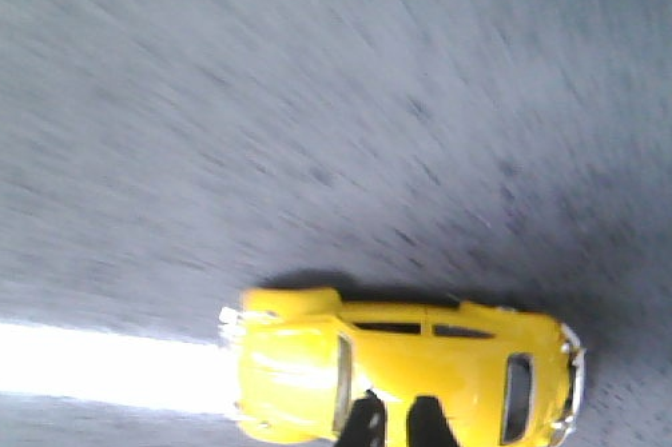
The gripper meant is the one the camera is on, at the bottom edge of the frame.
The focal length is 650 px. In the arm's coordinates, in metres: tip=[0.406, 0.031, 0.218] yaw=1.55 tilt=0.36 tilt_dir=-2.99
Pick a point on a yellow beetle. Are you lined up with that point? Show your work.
Yellow beetle: pixel (501, 368)
Spot straight below the gripper: (406, 377)
Gap right in the image: about 0.028 m
Gap up in the image: about 0.002 m
Image right, in the arm's axes = (cos(yaw), sin(yaw)) = (cos(1.55), sin(1.55)) = (0.021, 1.000)
Image up, in the arm's axes = (-sin(yaw), cos(yaw)) = (-1.000, 0.021)
Move = gap right * image right + gap up * image up = 0.028 * (0.021, 1.000) + 0.002 * (-1.000, 0.021) = (-0.001, 0.028) m
New position = tip + move = (0.406, 0.031) + (-0.001, 0.028) = (0.405, 0.059) m
Length of the move = sqrt((-0.001)^2 + 0.028^2) = 0.028 m
Lined up (within 0.02 m)? 0.028 >= 0.02, so no
